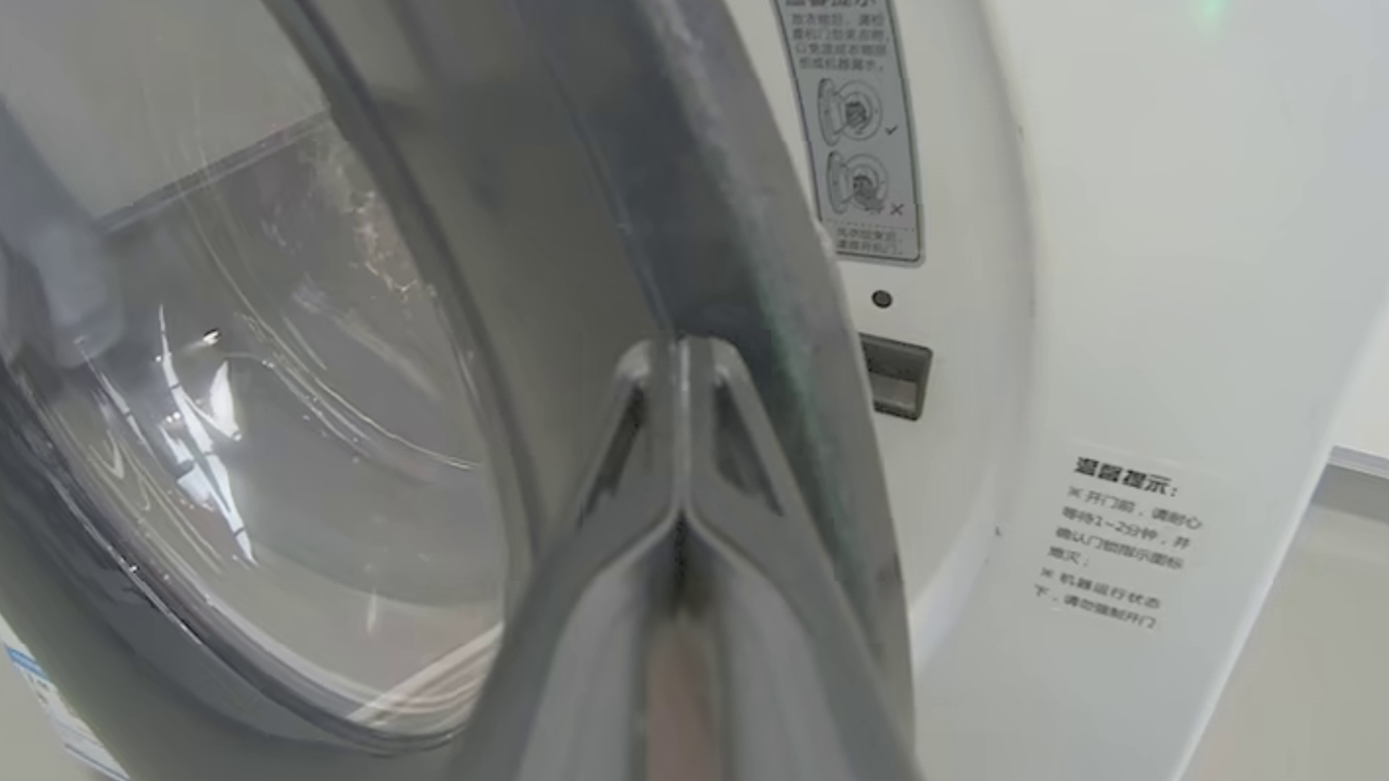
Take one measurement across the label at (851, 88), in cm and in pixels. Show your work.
Actual size: about 2.5 cm
Opposite edges: (798, 101), (905, 77)
Size in the image = sqrt((905 - 798)^2 + (101 - 77)^2) = 110 px
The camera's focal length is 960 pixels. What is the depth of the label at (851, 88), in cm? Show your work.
Distance = focal length * actual size / size in the image = 960 * 2.5 / 110 = 21.8 cm
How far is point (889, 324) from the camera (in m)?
0.245
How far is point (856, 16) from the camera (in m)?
0.215
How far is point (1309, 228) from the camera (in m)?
0.186
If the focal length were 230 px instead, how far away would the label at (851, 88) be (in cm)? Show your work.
Distance = focal length * actual size / size in the image = 230 * 2.5 / 110 = 5.2 cm
